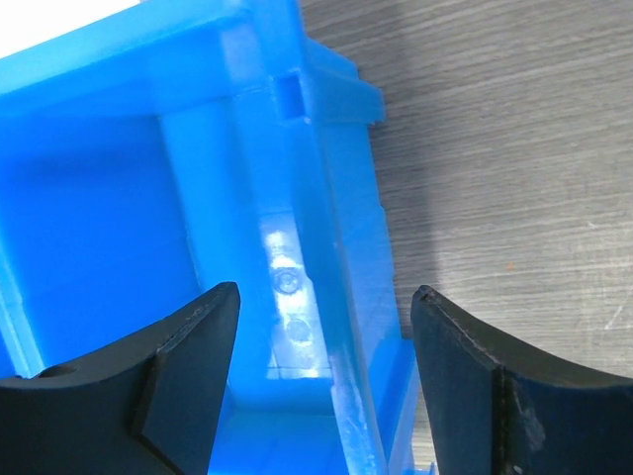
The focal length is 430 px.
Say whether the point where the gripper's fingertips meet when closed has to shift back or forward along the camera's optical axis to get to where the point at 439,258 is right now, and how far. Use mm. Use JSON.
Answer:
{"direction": "forward", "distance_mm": 76}

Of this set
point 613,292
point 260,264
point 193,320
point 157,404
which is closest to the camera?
point 157,404

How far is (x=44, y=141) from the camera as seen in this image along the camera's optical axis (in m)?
0.194

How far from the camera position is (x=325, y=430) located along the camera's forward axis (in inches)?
10.66

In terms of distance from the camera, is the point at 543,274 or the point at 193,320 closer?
the point at 193,320

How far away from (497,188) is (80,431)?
19.8 centimetres

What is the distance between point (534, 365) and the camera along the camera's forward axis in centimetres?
7.6

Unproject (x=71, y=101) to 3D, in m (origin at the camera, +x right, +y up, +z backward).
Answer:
(-0.102, 0.057, -0.181)

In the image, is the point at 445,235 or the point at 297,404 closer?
the point at 445,235

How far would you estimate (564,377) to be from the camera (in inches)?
2.64

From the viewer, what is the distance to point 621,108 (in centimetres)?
18.0

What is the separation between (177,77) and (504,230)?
166 millimetres

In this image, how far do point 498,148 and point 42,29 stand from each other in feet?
0.939

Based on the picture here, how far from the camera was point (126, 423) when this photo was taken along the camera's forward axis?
7.0 cm

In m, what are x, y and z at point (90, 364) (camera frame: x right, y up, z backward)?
(-0.042, -0.024, -0.080)

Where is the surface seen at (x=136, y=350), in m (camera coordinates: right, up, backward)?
(-0.037, -0.023, -0.088)

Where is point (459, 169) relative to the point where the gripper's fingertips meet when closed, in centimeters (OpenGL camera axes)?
(6.9, 5.4, -6.1)

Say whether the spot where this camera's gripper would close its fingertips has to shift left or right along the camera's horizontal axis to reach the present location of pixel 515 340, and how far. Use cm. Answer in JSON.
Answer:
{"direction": "right", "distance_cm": 4.1}

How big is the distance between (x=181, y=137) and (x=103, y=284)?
0.097 meters

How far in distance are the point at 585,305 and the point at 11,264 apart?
261 millimetres

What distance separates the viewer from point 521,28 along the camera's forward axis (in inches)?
7.32

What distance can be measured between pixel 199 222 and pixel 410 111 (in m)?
0.143

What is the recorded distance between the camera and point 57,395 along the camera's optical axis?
0.176ft

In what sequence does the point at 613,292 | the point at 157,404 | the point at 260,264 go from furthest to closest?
the point at 260,264
the point at 613,292
the point at 157,404

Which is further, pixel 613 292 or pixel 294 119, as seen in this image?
pixel 613 292

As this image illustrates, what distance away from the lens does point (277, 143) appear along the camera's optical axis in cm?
23.8

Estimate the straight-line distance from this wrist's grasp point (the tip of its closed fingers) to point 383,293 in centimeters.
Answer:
7.0
